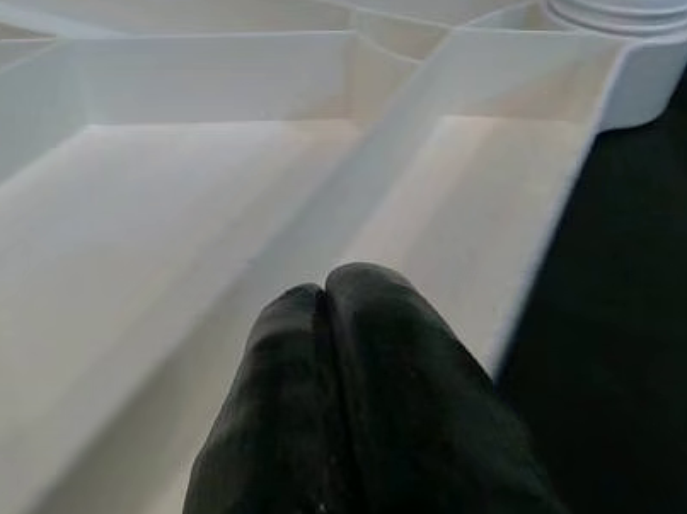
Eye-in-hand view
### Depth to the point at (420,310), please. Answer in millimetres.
~79 mm

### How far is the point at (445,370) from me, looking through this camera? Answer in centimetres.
~7.0 cm

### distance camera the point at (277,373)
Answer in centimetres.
~7.1 cm

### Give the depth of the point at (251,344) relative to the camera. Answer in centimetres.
~8.4 cm

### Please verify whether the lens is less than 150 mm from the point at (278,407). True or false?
true

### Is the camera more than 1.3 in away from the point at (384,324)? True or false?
true

